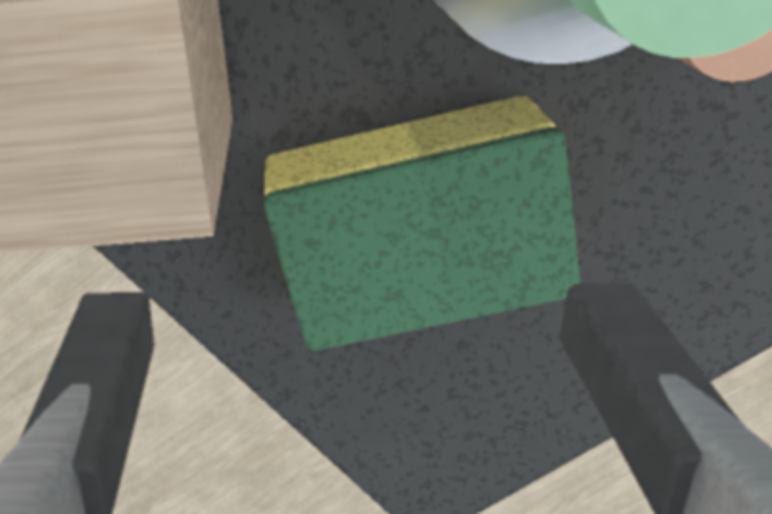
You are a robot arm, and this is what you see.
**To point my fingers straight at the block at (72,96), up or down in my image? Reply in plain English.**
To be aimed dead at the block at (72,96), I should move in my camera view up.

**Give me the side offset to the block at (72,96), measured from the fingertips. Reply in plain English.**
Seen from the wrist camera, the block at (72,96) is offset from the fingertips by 5.7 cm left.

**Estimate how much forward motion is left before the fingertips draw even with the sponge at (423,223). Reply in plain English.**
The approach depth from the fingertips to the sponge at (423,223) is about 10.0 cm.

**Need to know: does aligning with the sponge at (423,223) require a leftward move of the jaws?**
nope

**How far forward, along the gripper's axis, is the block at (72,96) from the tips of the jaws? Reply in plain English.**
To be level with the block at (72,96), the gripper must still advance 5.4 cm.

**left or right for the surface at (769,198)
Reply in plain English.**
To grasp the surface at (769,198), the jaws have to slide right.

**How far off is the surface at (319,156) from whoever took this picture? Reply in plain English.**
The surface at (319,156) lies at roughly 24.0 cm from the camera.

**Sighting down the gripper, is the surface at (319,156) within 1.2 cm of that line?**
nope

